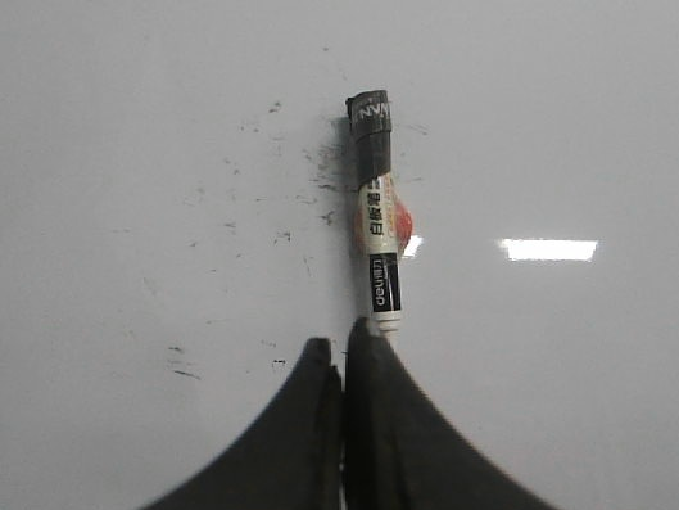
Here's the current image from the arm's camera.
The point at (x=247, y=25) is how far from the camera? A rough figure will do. ~33 cm
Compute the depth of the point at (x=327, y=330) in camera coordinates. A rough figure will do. ~32 cm
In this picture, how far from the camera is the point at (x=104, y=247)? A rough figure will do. ~33 cm
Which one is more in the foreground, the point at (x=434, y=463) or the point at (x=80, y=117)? the point at (x=434, y=463)
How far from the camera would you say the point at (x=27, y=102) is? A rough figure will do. ~33 cm
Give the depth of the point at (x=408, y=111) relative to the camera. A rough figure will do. ~33 cm
